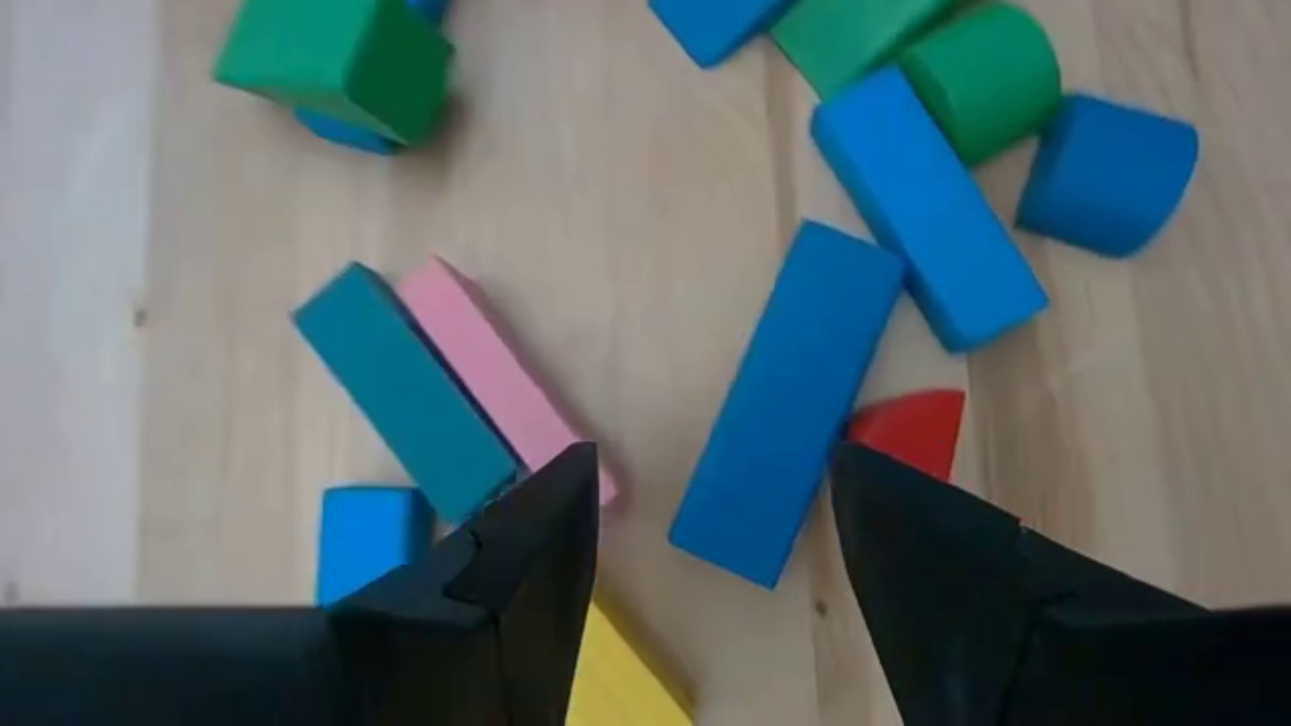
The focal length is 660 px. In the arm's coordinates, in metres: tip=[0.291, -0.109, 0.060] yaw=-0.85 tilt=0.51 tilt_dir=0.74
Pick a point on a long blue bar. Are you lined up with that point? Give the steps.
Long blue bar: at (789, 404)
Where the gripper would land: (695, 482)
Error right in the image ≈ 0.023 m
Error up in the image ≈ 0.018 m
Image right, in the arm's axes = (cos(yaw), sin(yaw)) = (cos(-0.85), sin(-0.85)) = (0.660, -0.751)
Image up, in the arm's axes = (-sin(yaw), cos(yaw)) = (0.751, 0.660)
Move = error right × image right + error up × image up = 0.023 × (0.660, -0.751) + 0.018 × (0.751, 0.660) = (0.029, -0.005) m
Goal = tip + move = (0.291, -0.109) + (0.029, -0.005) = (0.320, -0.114) m
Distance to move = √(0.029² + (-0.005)²) = 0.029 m
Lined up (within 0.02 m)? 0.029 ≥ 0.02, so no
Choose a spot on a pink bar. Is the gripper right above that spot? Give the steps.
Pink bar: at (505, 380)
Where the gripper would land: (695, 482)
Error right in the image ≈ -0.046 m
Error up in the image ≈ 0.025 m
Image right, in the arm's axes = (cos(yaw), sin(yaw)) = (cos(-0.85), sin(-0.85)) = (0.660, -0.751)
Image up, in the arm's axes = (-sin(yaw), cos(yaw)) = (0.751, 0.660)
Move = error right × image right + error up × image up = -0.046 × (0.660, -0.751) + 0.025 × (0.751, 0.660) = (-0.012, 0.051) m
Goal = tip + move = (0.291, -0.109) + (-0.012, 0.051) = (0.279, -0.058) m
Distance to move = √((-0.012)² + 0.051²) = 0.052 m
Lined up (within 0.02 m)? 0.052 ≥ 0.02, so no
